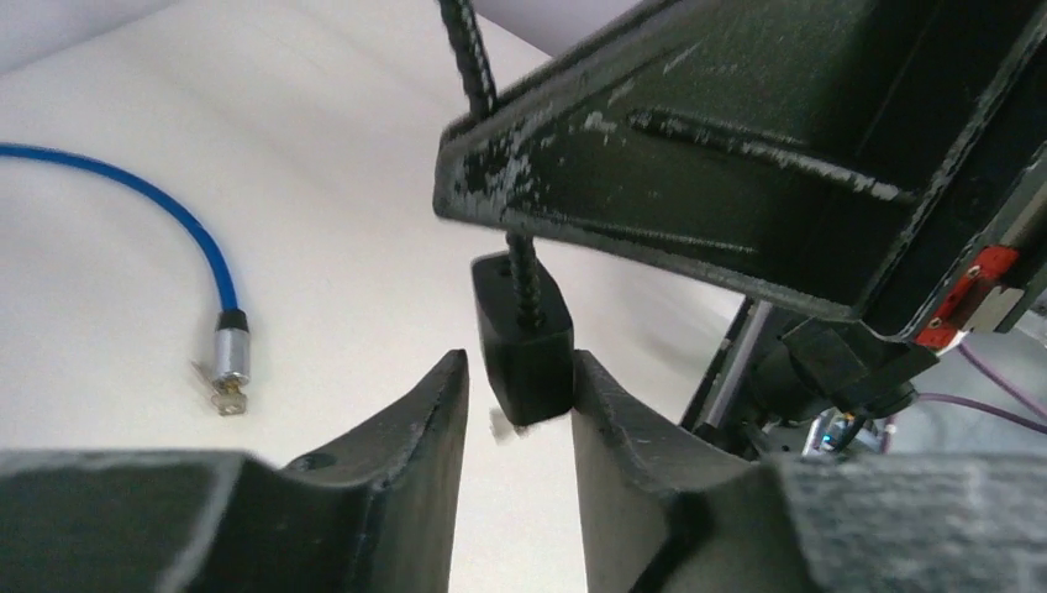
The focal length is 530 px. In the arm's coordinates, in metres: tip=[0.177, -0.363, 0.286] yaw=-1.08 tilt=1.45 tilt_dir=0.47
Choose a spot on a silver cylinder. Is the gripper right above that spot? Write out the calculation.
Silver cylinder: at (230, 367)
Spot straight below the gripper: (518, 361)
Offset right in the picture: about -0.170 m
Offset up in the picture: about 0.099 m
Picture right, in the arm's axes = (cos(yaw), sin(yaw)) = (cos(-1.08), sin(-1.08)) = (0.471, -0.882)
Picture up, in the arm's axes = (-sin(yaw), cos(yaw)) = (0.882, 0.471)
Move = offset right * picture right + offset up * picture up = -0.170 * (0.471, -0.882) + 0.099 * (0.882, 0.471) = (0.007, 0.197) m
Goal = tip + move = (0.177, -0.363) + (0.007, 0.197) = (0.184, -0.166) m
Distance to move = sqrt(0.007^2 + 0.197^2) = 0.197 m
Lined up (within 0.02 m)? 0.197 >= 0.02, so no
